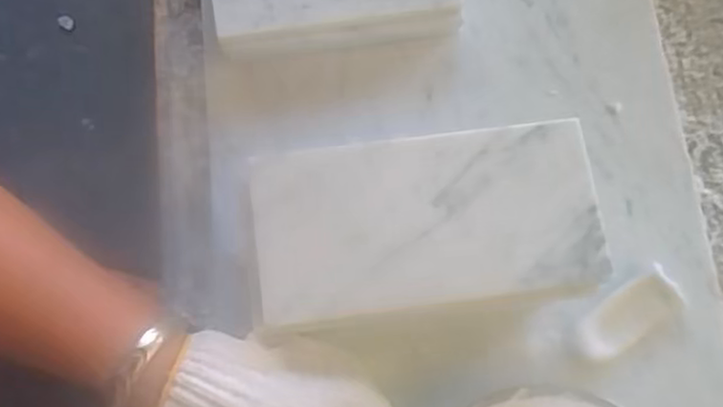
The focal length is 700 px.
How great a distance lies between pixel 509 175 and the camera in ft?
1.04

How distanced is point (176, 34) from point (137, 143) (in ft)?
2.73

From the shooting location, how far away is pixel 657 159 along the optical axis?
45.0 cm

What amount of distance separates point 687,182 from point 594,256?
0.589 feet

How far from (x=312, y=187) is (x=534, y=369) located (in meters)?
0.19

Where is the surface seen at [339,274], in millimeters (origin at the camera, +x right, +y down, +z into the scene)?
(-9, 31, 302)

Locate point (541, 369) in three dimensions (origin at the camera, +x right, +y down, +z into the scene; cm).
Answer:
(10.5, 9.7, 40.8)

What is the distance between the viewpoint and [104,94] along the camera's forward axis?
4.151 feet

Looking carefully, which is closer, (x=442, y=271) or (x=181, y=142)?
(x=442, y=271)

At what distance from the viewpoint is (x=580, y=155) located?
0.32m

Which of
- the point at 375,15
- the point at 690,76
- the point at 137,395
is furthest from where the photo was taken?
the point at 690,76

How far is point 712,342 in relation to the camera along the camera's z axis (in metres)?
0.42

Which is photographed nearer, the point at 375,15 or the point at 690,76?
the point at 375,15

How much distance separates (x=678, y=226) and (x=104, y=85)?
3.556 feet

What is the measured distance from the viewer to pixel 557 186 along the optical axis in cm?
31.5

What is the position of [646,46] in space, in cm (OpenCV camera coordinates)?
(18.9, -10.5, 46.7)

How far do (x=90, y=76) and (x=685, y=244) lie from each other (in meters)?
1.12

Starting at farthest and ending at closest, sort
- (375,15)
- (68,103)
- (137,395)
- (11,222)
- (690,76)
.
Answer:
(68,103) → (690,76) → (375,15) → (11,222) → (137,395)

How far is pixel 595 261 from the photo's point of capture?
0.31 m

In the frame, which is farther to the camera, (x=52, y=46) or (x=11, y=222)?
(x=52, y=46)

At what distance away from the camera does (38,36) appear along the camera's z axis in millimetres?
1270

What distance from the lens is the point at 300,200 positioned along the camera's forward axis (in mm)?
308

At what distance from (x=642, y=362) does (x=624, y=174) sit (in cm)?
11.7
